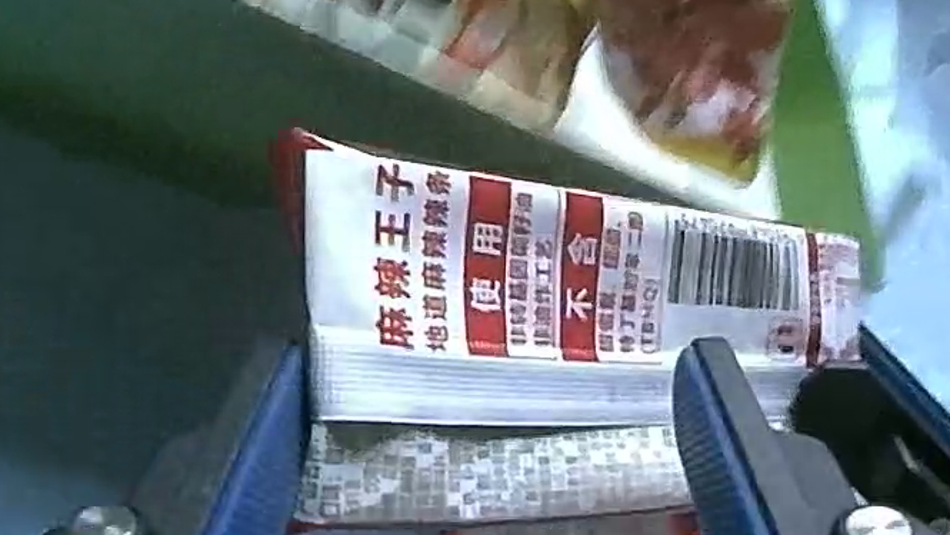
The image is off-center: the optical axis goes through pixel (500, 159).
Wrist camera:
Prompt: Give three numbers, x, y, z, in cm: the position of the red-and-white packet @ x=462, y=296 relative to the camera, with axes x right, y down, z forward.
Response: (-0.7, 2.3, 12.6)

